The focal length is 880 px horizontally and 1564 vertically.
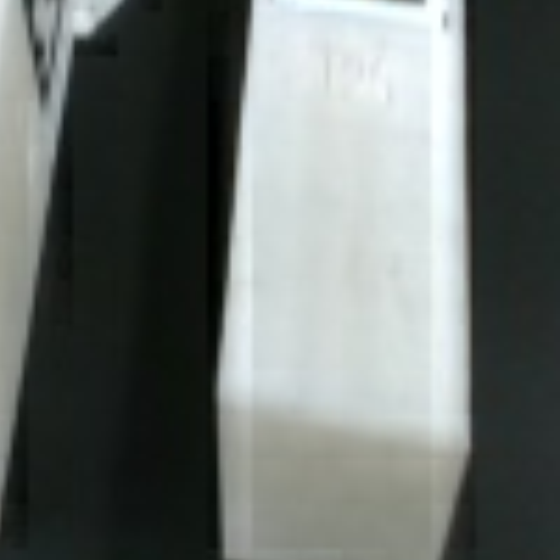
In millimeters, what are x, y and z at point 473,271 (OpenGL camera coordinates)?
(33, 1, -150)

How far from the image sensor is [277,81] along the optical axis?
0.123 metres

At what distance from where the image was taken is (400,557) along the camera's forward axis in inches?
4.88

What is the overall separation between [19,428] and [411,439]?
0.064 m

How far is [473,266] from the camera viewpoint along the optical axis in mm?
150

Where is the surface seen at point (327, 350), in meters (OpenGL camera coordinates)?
(0.006, -0.005, -0.110)

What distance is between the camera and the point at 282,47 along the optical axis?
12.5 centimetres

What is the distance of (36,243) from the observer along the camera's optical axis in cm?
14.5

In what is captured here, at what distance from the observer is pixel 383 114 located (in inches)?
4.79

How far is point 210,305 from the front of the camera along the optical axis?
0.146 meters

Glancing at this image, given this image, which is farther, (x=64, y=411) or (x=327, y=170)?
(x=64, y=411)

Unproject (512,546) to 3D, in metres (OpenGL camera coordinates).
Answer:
(0.035, -0.022, -0.136)

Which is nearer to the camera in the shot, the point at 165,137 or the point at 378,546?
the point at 378,546

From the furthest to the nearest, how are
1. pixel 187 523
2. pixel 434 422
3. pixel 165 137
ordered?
pixel 165 137, pixel 187 523, pixel 434 422

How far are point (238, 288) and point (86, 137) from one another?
0.176ft

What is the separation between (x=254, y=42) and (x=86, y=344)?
42 millimetres

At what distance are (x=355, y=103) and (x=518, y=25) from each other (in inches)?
2.25

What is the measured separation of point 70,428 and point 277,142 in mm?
44

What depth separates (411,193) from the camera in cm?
11.8

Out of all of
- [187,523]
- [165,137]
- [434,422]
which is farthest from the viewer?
[165,137]

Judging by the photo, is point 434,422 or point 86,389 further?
point 86,389

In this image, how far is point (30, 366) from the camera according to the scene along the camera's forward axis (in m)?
0.142

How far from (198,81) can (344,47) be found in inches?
1.66
